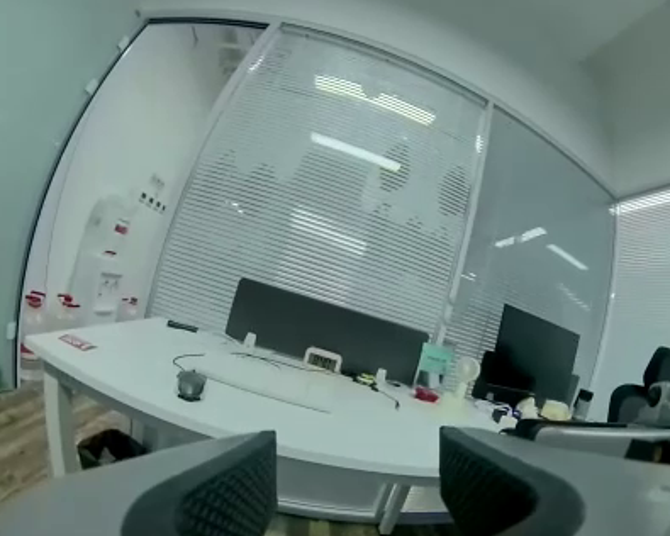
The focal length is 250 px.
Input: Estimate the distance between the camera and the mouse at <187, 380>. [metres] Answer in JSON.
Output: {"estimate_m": 0.440}
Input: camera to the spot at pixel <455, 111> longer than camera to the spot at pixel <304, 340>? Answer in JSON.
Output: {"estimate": true}
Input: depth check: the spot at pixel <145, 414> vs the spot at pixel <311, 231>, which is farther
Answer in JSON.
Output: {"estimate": "spot at pixel <311, 231>"}
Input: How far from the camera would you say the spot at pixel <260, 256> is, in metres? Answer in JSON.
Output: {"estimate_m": 1.039}
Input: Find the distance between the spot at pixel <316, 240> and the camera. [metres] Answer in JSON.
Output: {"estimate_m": 1.075}
